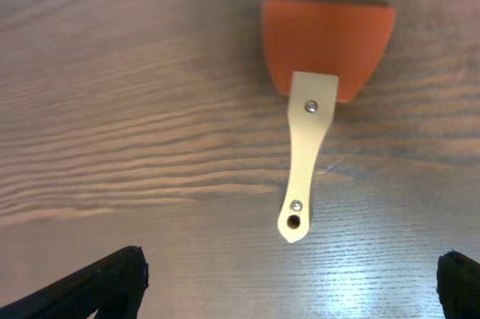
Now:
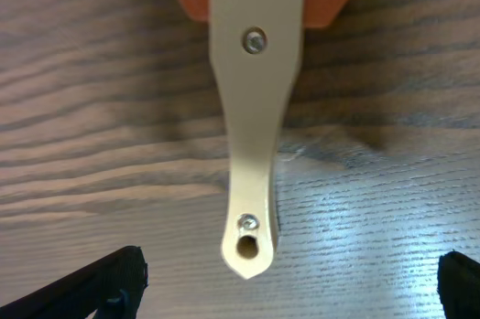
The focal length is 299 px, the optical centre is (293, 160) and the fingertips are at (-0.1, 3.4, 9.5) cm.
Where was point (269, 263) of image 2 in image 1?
[305, 234]
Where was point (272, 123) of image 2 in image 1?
[316, 148]
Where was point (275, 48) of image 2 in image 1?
[321, 111]
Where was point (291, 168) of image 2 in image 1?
[323, 177]
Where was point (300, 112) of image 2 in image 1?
[330, 146]
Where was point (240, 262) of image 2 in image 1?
[287, 231]
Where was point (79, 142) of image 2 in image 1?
[198, 154]
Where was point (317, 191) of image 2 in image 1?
[337, 193]
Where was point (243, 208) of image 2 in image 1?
[294, 196]
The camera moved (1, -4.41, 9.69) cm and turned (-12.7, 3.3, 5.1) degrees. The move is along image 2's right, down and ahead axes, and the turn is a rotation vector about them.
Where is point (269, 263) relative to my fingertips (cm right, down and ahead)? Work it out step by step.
Match in image 1: (305, 234)
Lens distortion: small
With the camera's turn undone = (305, 234) rotated by (12.7, -3.3, -5.1) degrees = (291, 166)
Parallax in y = 166 - 263 = -97 px
Pixels from centre = 166 - 160 = 6 px
Depth = (focal length · move down - pixels from centre · move ahead) / parallax = (299 · (-4.41) - 6 · 9.69) / (-97) = (-1318.59 - 58.14) / (-97) = -1376.73 / (-97) = 14.2 cm
Right of the camera = (x - centre x) · depth / focal length = (269 - 293) · 14.2 / 299 = -1.1 cm
Down from the camera = (y - centre y) · depth / focal length = (263 - 160) · 14.2 / 299 = 4.9 cm
From the fingertips = (right, down, depth) - fingertips = (-1.1, 4.9, 14.2) - (-0.1, 3.4, 9.5) = (-1.0, 1.5, 4.7) cm
Between the fingers? no
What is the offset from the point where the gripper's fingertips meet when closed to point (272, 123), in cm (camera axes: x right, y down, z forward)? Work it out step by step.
Match in image 1: (316, 148)
Lens distortion: small
With the camera's turn undone = (316, 148) rotated by (12.7, -3.3, -5.1) degrees = (295, 79)
Parallax in y = 79 - 123 = -44 px
Pixels from centre = 79 - 160 = -81 px
Depth = (focal length · move down - pixels from centre · move ahead) / parallax = (299 · (-4.41) - (-81) · 9.69) / (-44) = (-1318.59 - (-784.89)) / (-44) = -533.7 / (-44) = 12.1 cm
Right of the camera = (x - centre x) · depth / focal length = (272 - 293) · 12.1 / 299 = -0.8 cm
Down from the camera = (y - centre y) · depth / focal length = (123 - 160) · 12.1 / 299 = -1.5 cm
From the fingertips = (right, down, depth) - fingertips = (-0.8, -1.5, 12.1) - (-0.1, 3.4, 9.5) = (-0.7, -4.9, 2.6) cm
Between the fingers? no
